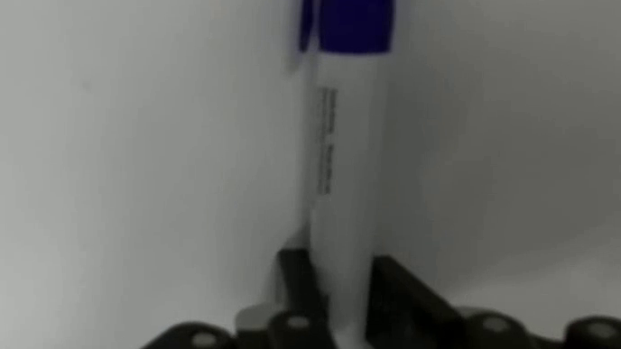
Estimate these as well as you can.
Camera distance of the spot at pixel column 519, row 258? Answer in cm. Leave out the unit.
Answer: 17.2
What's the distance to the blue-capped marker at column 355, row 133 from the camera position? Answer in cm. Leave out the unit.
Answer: 14.8
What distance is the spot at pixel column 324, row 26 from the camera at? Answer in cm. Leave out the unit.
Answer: 14.4
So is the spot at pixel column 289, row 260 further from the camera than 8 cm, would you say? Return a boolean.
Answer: true
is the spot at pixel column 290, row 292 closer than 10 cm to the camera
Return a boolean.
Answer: false
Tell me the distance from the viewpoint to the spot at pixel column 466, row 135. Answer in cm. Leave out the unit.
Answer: 16.3
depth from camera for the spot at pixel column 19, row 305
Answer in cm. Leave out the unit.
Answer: 17.2
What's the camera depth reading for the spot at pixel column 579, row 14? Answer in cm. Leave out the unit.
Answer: 15.6
